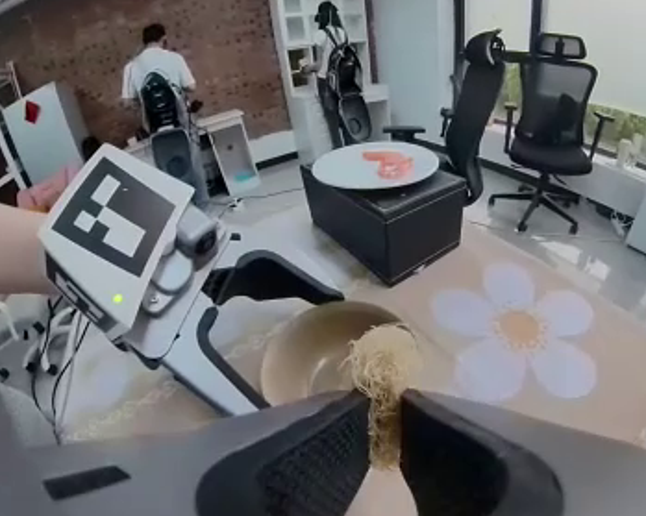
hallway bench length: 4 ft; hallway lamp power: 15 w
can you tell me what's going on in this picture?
a gripper holds a bundle of pale bristly strands over a table with a bowl and a plate on a black box, while two people stand in the background of an office-like room.
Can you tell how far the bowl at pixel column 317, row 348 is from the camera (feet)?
0.8
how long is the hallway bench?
4 ft
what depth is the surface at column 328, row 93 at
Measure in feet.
8.2
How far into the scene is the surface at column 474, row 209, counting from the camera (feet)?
5.9
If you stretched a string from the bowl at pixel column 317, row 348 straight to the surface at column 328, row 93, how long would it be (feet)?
9.2
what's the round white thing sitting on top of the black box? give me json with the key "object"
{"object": "plate"}
